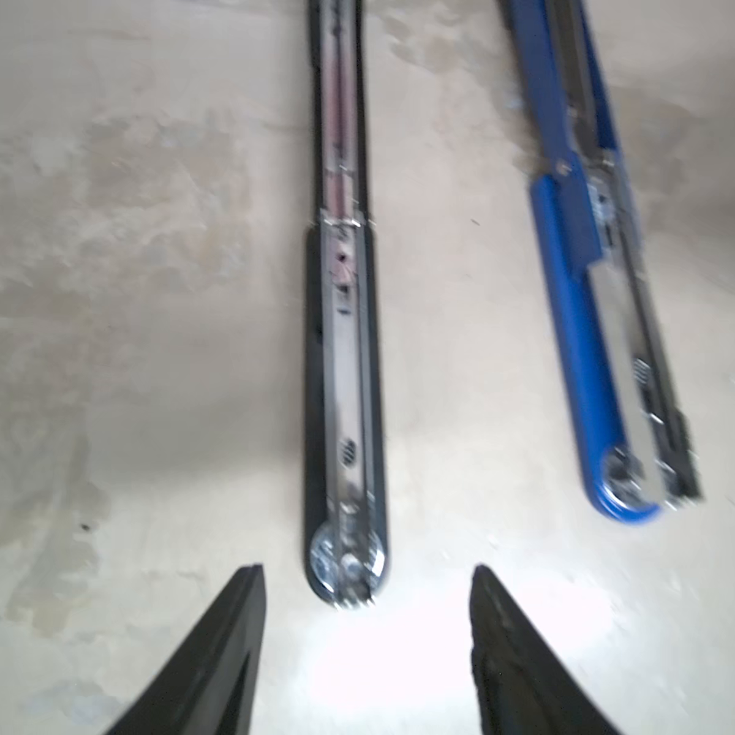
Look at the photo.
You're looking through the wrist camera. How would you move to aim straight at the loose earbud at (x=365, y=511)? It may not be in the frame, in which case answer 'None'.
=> None
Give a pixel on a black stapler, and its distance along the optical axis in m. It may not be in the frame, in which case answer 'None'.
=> (x=343, y=383), 0.165 m
